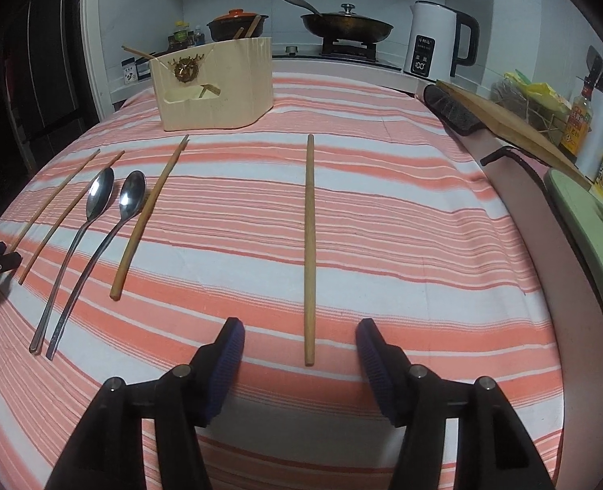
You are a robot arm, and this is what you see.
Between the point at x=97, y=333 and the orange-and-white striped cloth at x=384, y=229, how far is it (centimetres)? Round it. 21
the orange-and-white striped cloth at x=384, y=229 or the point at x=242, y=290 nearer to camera point at x=242, y=290
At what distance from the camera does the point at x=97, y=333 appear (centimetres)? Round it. 11
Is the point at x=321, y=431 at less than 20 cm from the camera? Yes.
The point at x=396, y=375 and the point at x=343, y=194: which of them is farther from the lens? point at x=343, y=194
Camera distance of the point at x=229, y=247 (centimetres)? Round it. 16
